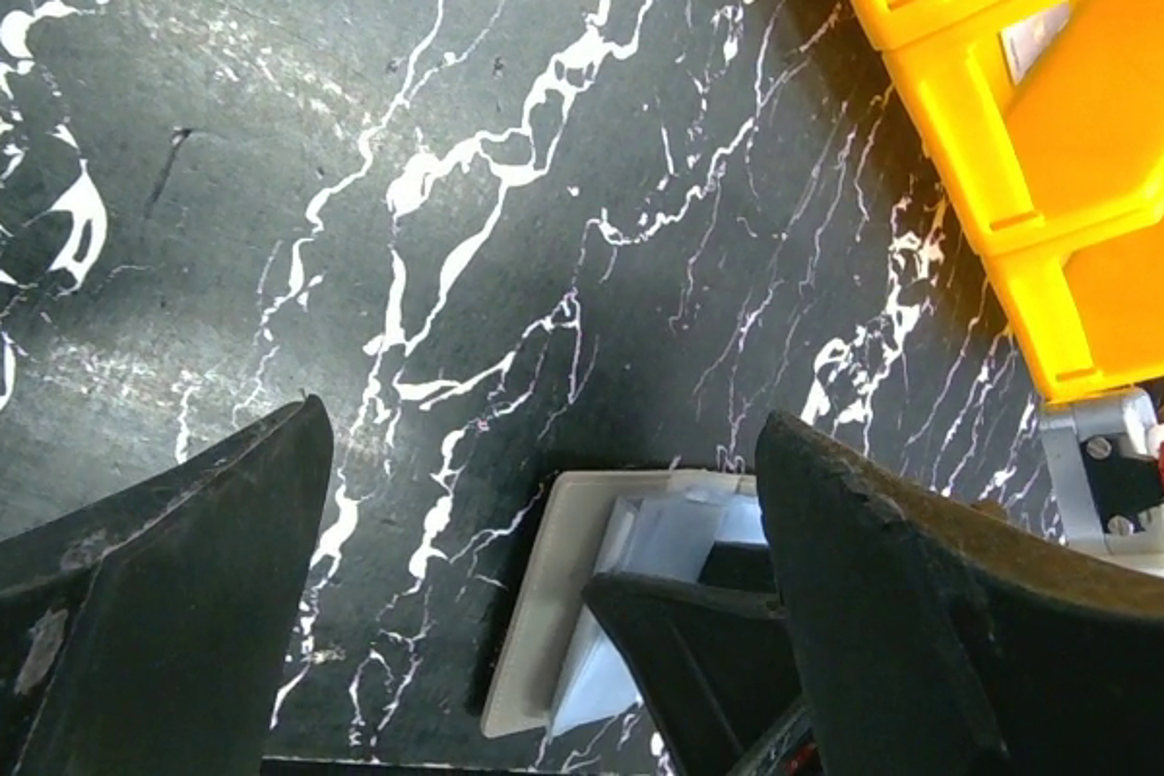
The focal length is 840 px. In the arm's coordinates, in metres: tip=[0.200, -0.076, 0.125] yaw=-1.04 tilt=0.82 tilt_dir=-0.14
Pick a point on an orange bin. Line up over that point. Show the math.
Orange bin: pixel (1139, 99)
Where the gripper would land: (321, 292)
Error right in the image ≈ 0.344 m
Error up in the image ≈ 0.053 m
Image right, in the arm's axes = (cos(yaw), sin(yaw)) = (cos(-1.04), sin(-1.04)) = (0.506, -0.862)
Image up, in the arm's axes = (-sin(yaw), cos(yaw)) = (0.862, 0.506)
Move = error right × image right + error up × image up = 0.344 × (0.506, -0.862) + 0.053 × (0.862, 0.506) = (0.220, -0.270) m
Target = tip + move = (0.200, -0.076) + (0.220, -0.270) = (0.420, -0.346) m
Length of the move = √(0.220² + (-0.270)²) = 0.348 m
Lined up already (within 0.02 m)? 0.348 ≥ 0.02, so no
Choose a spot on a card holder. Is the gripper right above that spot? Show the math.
Card holder: pixel (565, 590)
Where the gripper would land: (321, 292)
Error right in the image ≈ 0.079 m
Error up in the image ≈ -0.122 m
Image right, in the arm's axes = (cos(yaw), sin(yaw)) = (cos(-1.04), sin(-1.04)) = (0.506, -0.862)
Image up, in the arm's axes = (-sin(yaw), cos(yaw)) = (0.862, 0.506)
Move = error right × image right + error up × image up = 0.079 × (0.506, -0.862) + (-0.122) × (0.862, 0.506) = (-0.065, -0.130) m
Target = tip + move = (0.200, -0.076) + (-0.065, -0.130) = (0.135, -0.206) m
Length of the move = √((-0.065)² + (-0.130)²) = 0.145 m
Lined up (within 0.02 m)? 0.145 ≥ 0.02, so no
